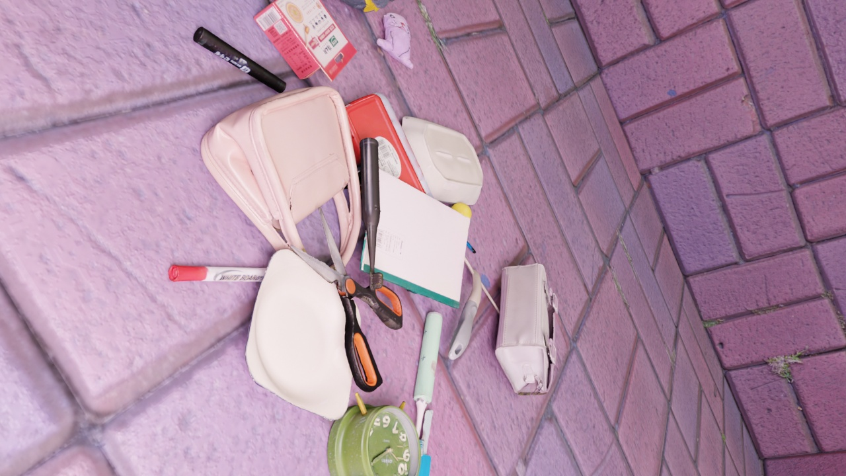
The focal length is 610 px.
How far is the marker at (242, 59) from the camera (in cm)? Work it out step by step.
Edge pixels: (195, 32), (285, 89)
Real span parallel to the image plane ≈ 13.3 cm
Apparent span = √((285 - 195)² + (89 - 32)²) = 107 px
Depth = focal length · real span / apparent span = 610 · 13.3 / 107 = 75.8 cm
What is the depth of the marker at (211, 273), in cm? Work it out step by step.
Edge pixels: (168, 273), (265, 273)
Real span parallel to the image plane ≈ 10.3 cm
Apparent span = 265 - 168 = 97 px
Depth = focal length · real span / apparent span = 610 · 10.3 / 97 = 64.8 cm
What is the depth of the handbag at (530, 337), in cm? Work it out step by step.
Edge pixels: (528, 264), (524, 395)
Real span parallel to the image plane ≈ 23.7 cm
Apparent span = √((528 - 524)² + (395 - 264)²) = 131 px
Depth = focal length · real span / apparent span = 610 · 23.7 / 131 = 110.4 cm
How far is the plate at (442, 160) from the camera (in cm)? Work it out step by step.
Edge pixels: (404, 117), (474, 204)
Real span parallel to the image plane ≈ 20.5 cm
Apparent span = √((474 - 404)² + (204 - 117)²) = 112 px
Depth = focal length · real span / apparent span = 610 · 20.5 / 112 = 111.7 cm
